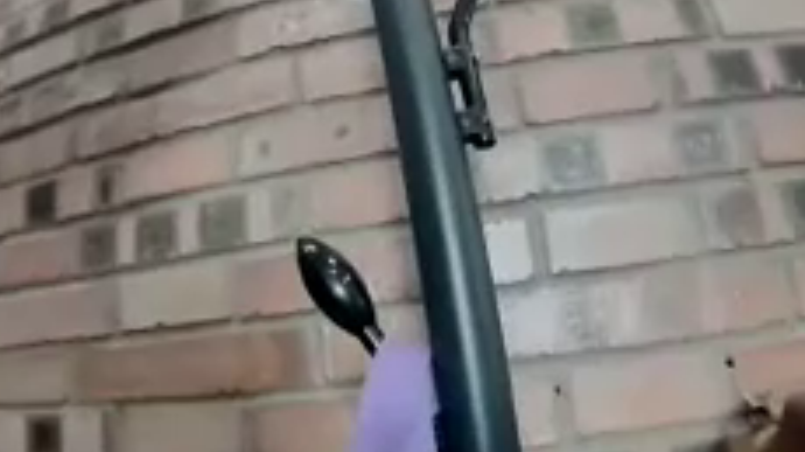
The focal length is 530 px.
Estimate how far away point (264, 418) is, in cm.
41.8
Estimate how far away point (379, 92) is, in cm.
44.3
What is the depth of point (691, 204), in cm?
36.4
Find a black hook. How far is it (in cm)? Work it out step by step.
Pixel: (337, 296)
Edges: (294, 245), (383, 334)
Apparent size = sqrt((383 - 294)**2 + (334 - 245)**2) = 126 px
Real size ~ 4.5 cm
Distance from the camera = focal length * real size / apparent size = 530 * 4.5 / 126 = 18.9 cm
